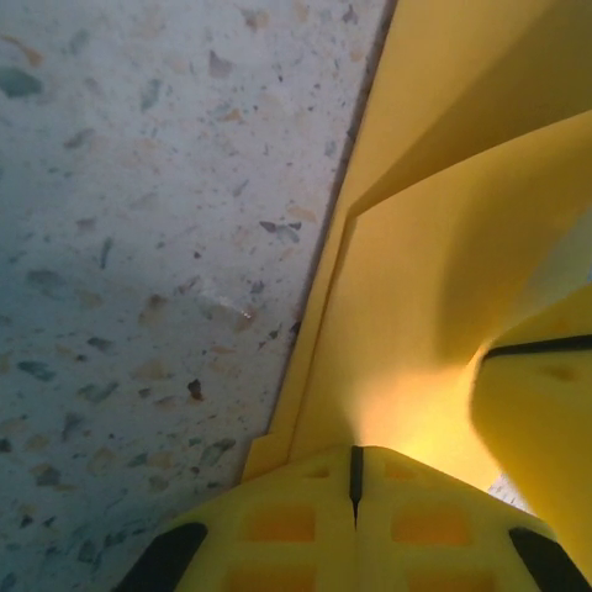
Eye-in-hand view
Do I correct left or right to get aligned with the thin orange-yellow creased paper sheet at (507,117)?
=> right
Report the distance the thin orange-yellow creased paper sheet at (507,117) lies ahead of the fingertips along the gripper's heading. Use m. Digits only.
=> 0.030
